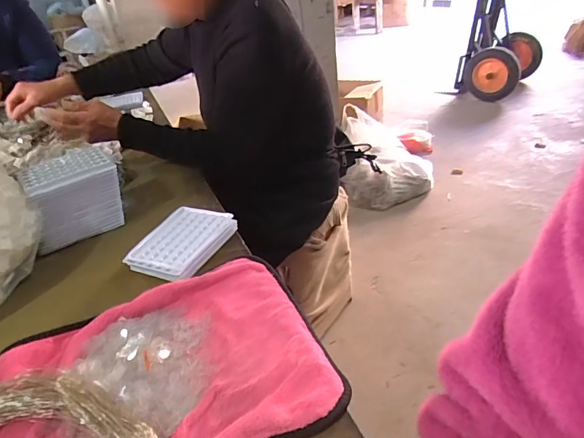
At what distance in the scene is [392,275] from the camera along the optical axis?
1.471 m

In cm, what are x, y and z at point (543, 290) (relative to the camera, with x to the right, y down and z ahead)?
(13.7, 3.9, 22.4)

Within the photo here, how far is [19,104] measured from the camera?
3.057 ft

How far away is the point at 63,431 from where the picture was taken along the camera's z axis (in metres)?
0.358

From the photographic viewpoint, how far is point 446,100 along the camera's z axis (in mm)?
2666

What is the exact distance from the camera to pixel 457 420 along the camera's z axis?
266 mm

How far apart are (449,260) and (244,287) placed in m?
1.186

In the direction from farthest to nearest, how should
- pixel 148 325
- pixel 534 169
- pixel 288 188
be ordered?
1. pixel 534 169
2. pixel 288 188
3. pixel 148 325

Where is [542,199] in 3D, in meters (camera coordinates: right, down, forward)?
(1.041, -0.080, 1.718)

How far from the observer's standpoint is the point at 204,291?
1.626 feet

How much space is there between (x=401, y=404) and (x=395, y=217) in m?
0.829

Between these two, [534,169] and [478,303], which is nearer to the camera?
[478,303]

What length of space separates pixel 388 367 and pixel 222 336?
34.47 inches

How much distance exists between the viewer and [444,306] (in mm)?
1310

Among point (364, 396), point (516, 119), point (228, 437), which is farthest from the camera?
point (516, 119)

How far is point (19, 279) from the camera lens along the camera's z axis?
1.865 ft

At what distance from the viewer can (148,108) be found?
115.3cm

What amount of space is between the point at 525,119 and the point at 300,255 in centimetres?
190.5

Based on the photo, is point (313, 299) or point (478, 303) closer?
point (313, 299)

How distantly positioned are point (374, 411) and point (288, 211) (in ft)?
1.936

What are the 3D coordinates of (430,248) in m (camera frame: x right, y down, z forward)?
(0.523, 0.112, 1.561)

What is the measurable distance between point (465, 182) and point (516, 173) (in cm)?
23.7

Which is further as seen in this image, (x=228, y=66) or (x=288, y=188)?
(x=288, y=188)
